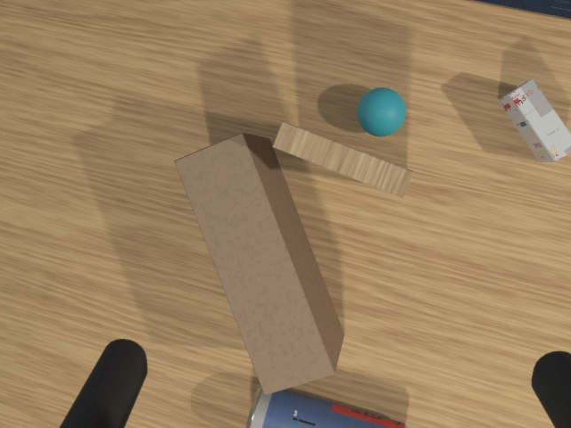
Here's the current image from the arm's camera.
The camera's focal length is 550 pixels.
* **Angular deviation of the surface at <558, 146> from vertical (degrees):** 90
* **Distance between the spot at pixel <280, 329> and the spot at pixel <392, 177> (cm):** 14.0
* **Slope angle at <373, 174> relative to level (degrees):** 0
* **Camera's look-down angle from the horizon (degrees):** 78
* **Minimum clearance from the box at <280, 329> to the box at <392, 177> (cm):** 2.2
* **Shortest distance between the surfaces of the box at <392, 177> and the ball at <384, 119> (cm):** 1.6
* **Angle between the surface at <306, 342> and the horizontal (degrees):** 0
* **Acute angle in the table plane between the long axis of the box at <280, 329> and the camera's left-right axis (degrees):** 69
